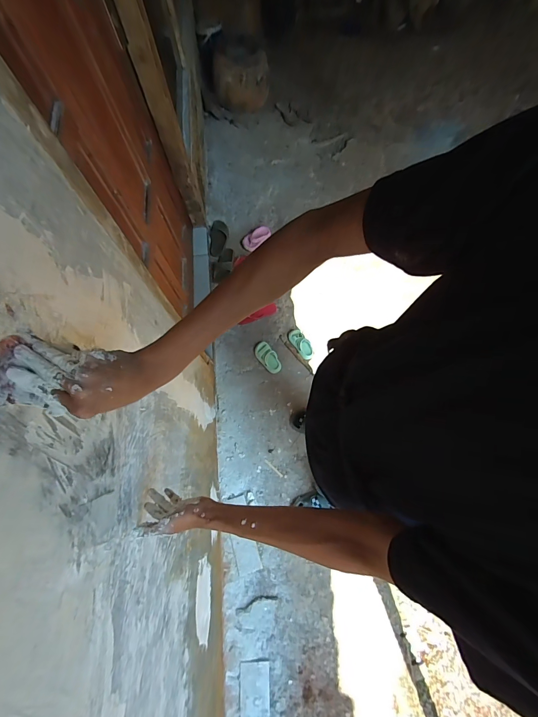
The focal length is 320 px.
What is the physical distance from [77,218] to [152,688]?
840 mm

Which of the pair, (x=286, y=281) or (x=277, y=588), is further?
(x=277, y=588)

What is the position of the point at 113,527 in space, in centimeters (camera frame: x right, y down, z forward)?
(-24.9, 27.0, 50.9)

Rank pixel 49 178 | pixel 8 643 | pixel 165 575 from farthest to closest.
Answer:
pixel 165 575, pixel 49 178, pixel 8 643

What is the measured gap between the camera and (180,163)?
1.396m

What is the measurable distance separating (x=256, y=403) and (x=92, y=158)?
1.108 m

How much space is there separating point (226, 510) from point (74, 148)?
2.633ft

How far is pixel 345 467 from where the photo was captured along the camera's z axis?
0.469 meters

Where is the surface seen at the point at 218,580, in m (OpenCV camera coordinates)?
(-0.205, 0.904, 1.298)

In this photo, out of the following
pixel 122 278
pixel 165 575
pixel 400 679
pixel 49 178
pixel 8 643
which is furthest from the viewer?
pixel 400 679

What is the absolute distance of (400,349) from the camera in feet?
1.346

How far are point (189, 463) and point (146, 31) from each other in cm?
132.9

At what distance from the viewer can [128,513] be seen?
56.0 centimetres

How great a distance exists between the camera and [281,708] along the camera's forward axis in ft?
3.965

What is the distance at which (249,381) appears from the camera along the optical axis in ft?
5.114

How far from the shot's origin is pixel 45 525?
0.366 metres

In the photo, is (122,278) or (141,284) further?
(141,284)

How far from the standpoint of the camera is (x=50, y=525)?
37.4cm

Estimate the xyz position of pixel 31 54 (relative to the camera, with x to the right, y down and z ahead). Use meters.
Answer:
(-0.423, -0.542, 0.567)

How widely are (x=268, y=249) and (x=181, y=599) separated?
0.864 m

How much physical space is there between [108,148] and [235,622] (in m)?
1.674

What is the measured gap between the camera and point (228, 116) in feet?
7.135
